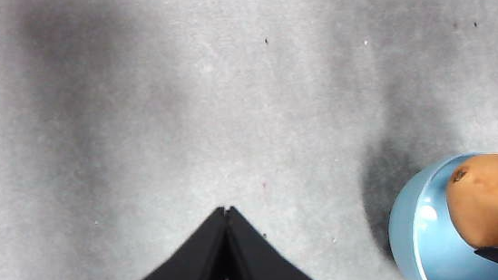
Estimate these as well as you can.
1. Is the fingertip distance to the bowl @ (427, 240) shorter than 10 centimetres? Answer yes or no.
no
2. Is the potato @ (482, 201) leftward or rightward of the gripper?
right
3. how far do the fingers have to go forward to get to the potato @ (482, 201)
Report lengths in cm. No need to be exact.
12
